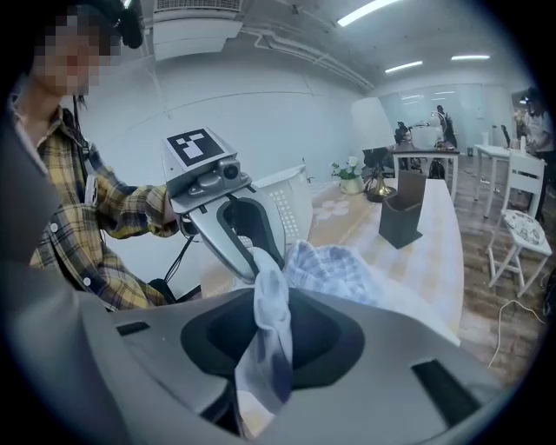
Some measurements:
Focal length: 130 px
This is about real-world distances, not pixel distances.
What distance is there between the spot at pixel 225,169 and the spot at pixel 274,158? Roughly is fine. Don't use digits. one hundred eighty-four centimetres
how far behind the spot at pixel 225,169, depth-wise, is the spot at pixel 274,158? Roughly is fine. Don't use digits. one hundred sixty-four centimetres
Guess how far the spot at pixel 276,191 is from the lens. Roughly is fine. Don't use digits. thirty-four centimetres
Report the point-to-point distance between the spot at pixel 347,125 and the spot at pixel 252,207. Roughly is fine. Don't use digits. three hundred eighty-seven centimetres
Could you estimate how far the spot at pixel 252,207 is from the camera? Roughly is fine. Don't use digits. fifteen centimetres
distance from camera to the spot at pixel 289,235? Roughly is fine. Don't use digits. forty centimetres
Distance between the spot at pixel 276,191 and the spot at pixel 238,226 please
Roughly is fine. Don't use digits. twenty centimetres
